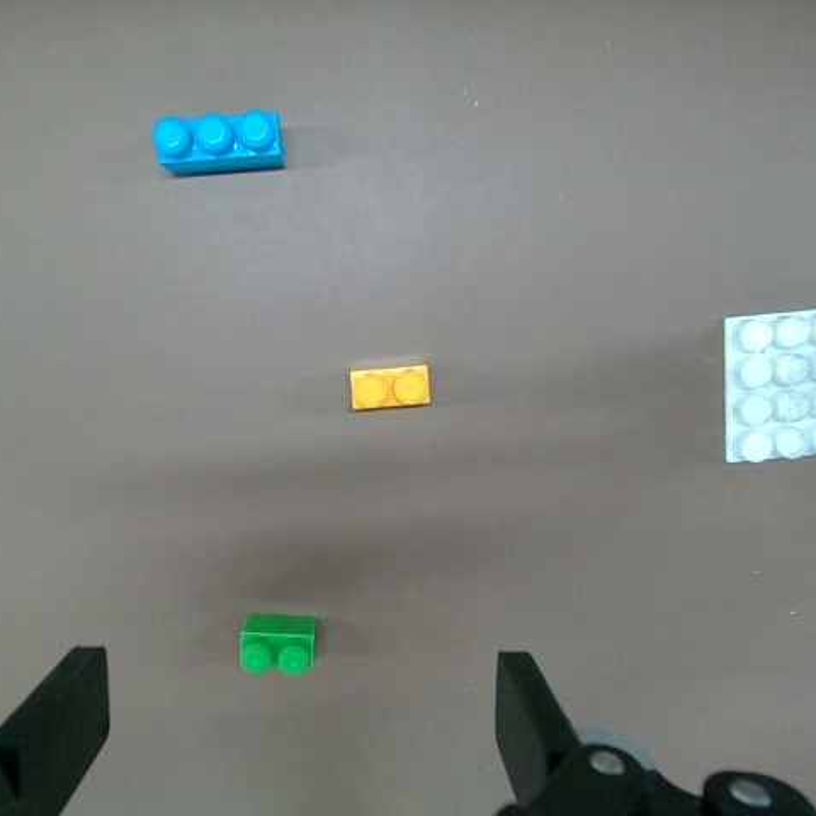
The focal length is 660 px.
<question>Does the extended centerline of the gripper come within 4.1cm of the yellow block? Return a boolean.</question>
<answer>False</answer>
<question>Would the hand remain short of the green brick near (279, 641) following a 28cm forward move along its axis? Return a boolean.</question>
<answer>True</answer>
<question>Which way should the end effector shift to line up with the blue brick near (218, 143), left or right?</question>
<answer>left</answer>
